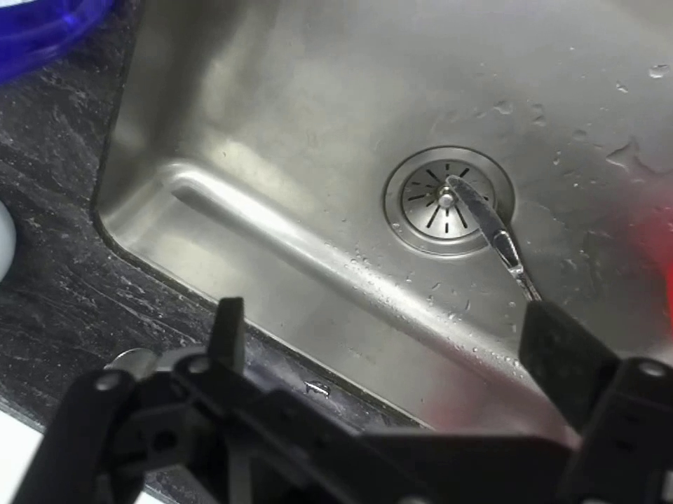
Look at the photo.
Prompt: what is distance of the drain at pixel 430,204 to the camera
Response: approximately 19.4in

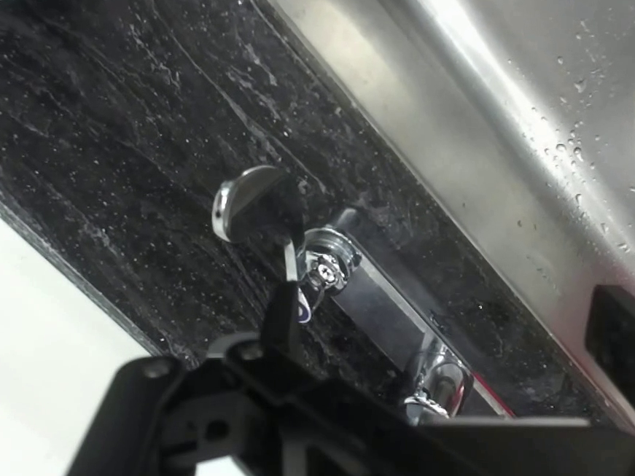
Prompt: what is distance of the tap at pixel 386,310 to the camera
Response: approximately 12.5in

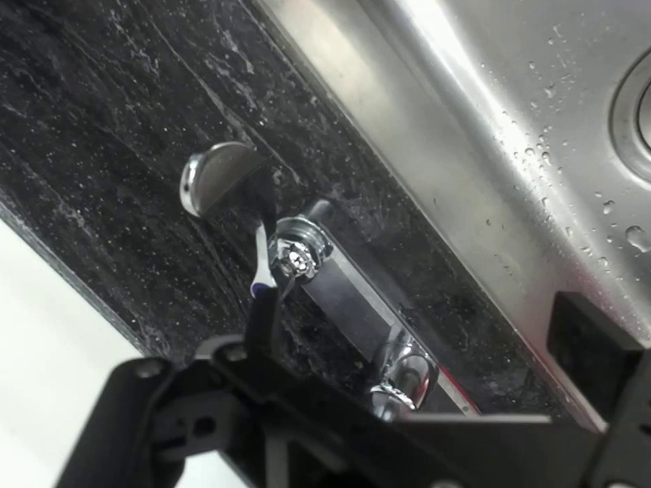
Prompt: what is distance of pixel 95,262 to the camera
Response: approximately 10.8in

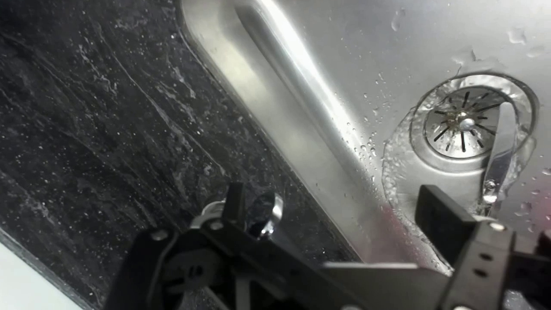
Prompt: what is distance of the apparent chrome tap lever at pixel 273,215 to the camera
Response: approximately 10.2in

